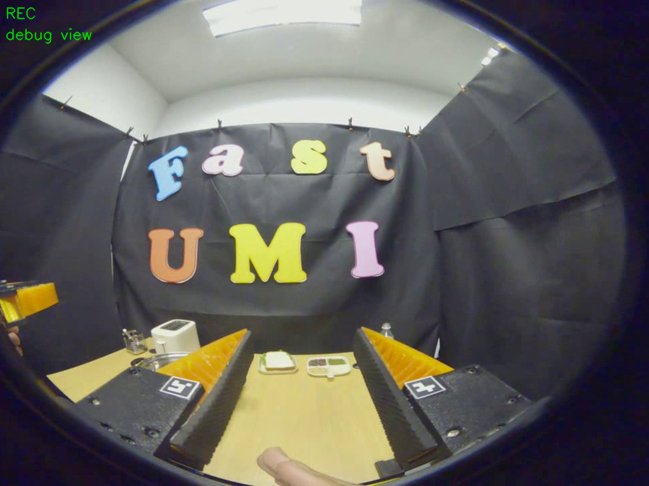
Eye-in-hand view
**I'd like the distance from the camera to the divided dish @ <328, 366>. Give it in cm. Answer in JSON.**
{"value_cm": 69.2}

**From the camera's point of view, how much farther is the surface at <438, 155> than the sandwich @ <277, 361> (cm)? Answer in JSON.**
{"value_cm": 38.0}

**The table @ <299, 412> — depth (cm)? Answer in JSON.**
{"value_cm": 40.9}

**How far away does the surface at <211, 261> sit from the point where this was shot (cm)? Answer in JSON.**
{"value_cm": 94.5}

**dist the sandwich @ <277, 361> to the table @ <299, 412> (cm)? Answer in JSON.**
{"value_cm": 29.4}

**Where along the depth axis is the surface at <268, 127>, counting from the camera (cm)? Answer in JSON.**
{"value_cm": 117.7}

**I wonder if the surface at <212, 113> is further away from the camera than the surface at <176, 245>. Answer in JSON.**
{"value": true}

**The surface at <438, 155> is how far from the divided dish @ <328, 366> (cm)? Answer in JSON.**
{"value_cm": 133.1}

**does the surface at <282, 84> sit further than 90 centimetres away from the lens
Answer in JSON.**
{"value": true}

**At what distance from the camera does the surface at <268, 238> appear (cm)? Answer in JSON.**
{"value_cm": 101.8}

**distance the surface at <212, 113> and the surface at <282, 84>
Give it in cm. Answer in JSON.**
{"value_cm": 81.5}

